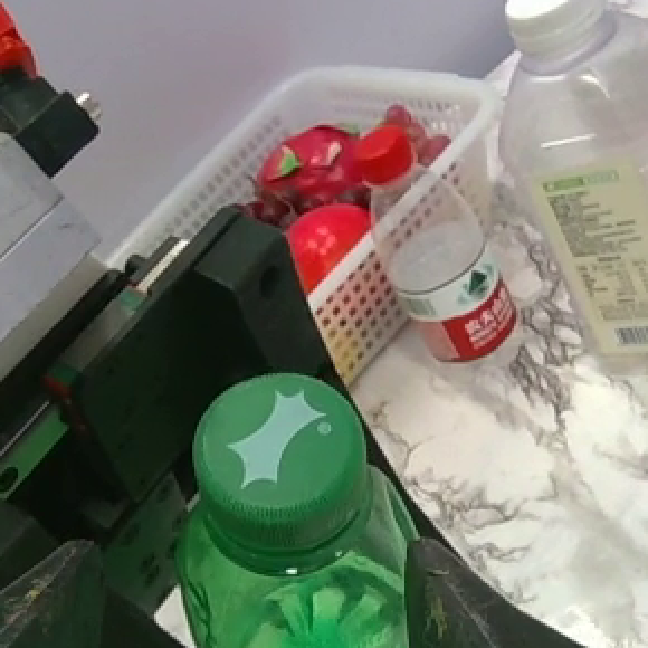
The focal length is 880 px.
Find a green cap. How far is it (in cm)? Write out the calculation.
Location: (278, 445)
Edge pixels: (269, 377), (291, 549)
Apparent size = sqrt((291 - 269)^2 + (549 - 377)^2) = 173 px
Physical size: about 3.0 cm
Distance = focal length * physical size / apparent size = 880 * 3.0 / 173 = 15.3 cm
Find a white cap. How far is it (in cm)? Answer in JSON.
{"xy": [557, 3], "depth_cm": 37.3}
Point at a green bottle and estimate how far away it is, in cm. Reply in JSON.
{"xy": [298, 530], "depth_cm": 14.5}
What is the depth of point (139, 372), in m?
0.195
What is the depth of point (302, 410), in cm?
15.0
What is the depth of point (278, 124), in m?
0.765
